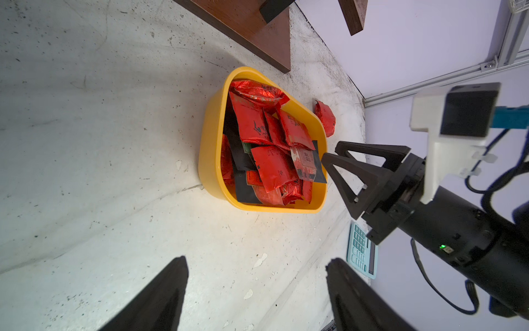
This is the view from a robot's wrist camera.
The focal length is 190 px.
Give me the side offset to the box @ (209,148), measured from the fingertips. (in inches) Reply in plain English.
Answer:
The sideways correction needed to align the end effector with the box @ (209,148) is 2.1 inches left.
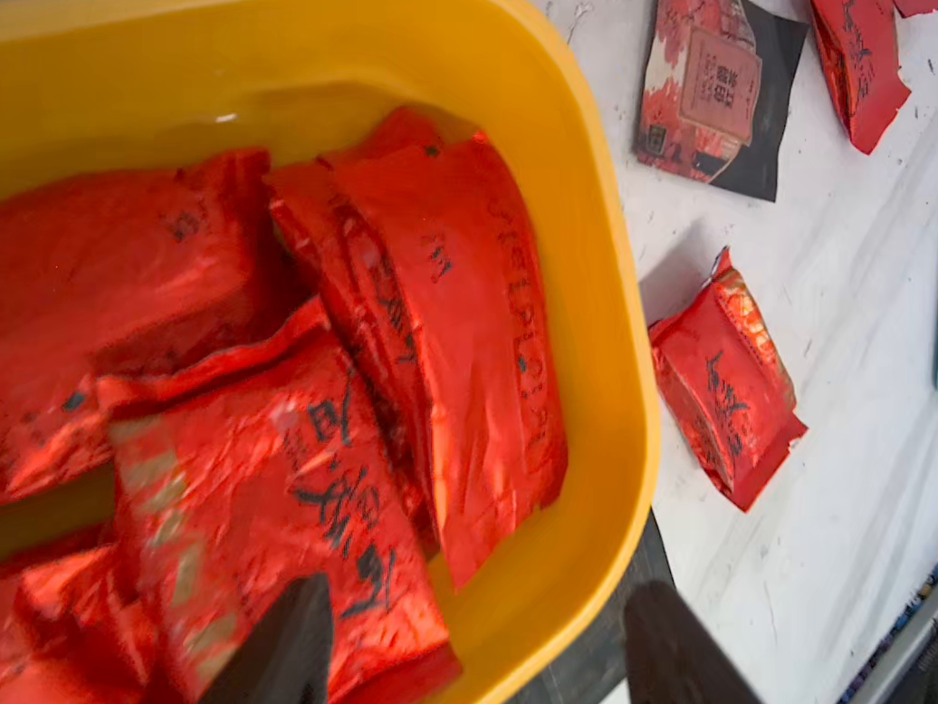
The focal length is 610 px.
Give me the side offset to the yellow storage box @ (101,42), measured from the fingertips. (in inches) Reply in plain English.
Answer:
The sideways correction needed to align the end effector with the yellow storage box @ (101,42) is 2.6 inches left.
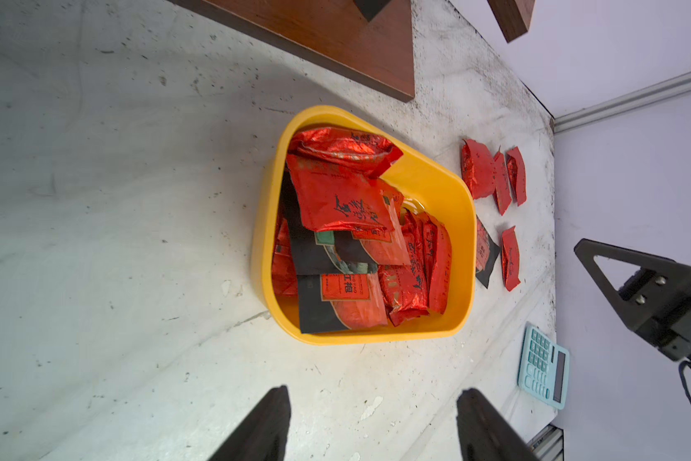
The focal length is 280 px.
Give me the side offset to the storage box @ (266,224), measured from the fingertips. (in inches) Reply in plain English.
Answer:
The sideways correction needed to align the end effector with the storage box @ (266,224) is 2.7 inches left.
